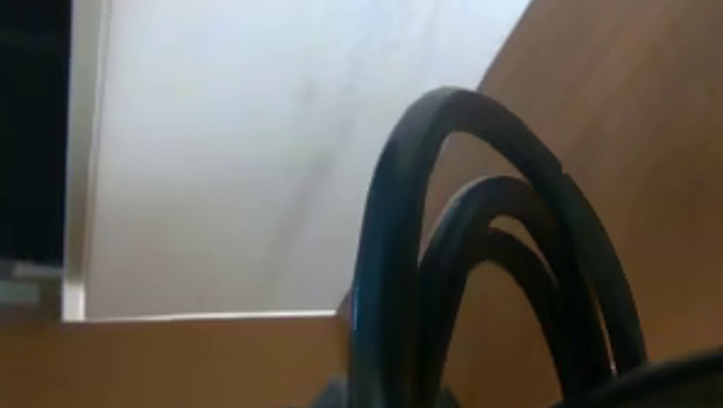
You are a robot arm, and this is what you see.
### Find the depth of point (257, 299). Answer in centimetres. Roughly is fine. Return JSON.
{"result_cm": 117}

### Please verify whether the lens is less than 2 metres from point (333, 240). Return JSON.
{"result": true}

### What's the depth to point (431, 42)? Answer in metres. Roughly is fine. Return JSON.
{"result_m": 0.74}

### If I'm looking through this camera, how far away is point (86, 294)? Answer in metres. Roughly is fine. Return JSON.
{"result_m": 1.07}

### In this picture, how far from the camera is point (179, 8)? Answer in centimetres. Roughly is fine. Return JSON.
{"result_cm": 66}

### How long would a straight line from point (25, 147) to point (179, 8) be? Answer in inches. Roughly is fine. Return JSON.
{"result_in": 25}

